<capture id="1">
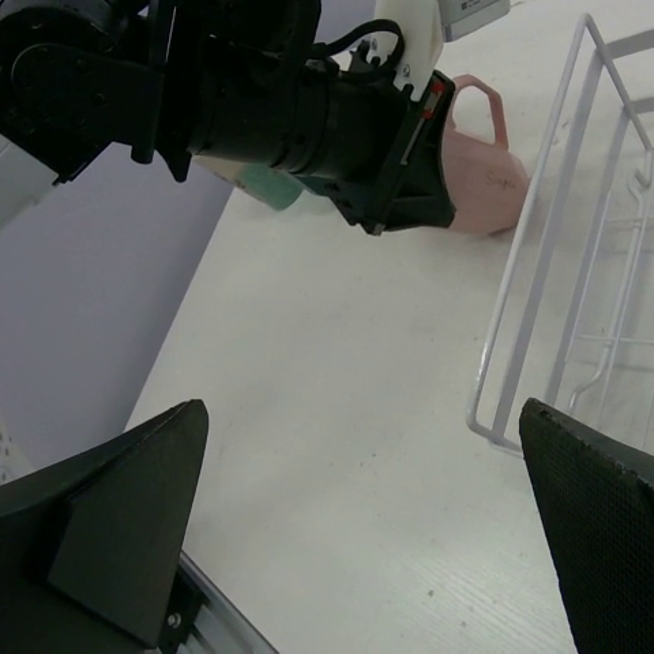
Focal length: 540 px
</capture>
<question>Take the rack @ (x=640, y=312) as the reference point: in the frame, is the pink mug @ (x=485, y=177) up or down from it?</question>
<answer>Up</answer>
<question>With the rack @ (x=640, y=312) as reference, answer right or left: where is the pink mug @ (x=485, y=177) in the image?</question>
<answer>Left</answer>
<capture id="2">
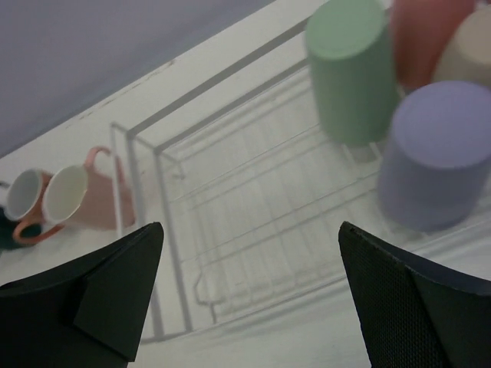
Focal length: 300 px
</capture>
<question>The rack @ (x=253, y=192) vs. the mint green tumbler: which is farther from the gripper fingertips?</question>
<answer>The rack</answer>
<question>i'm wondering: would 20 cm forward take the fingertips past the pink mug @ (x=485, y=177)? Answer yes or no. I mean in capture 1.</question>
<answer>No</answer>
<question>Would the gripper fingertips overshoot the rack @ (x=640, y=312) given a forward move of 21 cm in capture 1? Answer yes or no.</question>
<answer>Yes</answer>
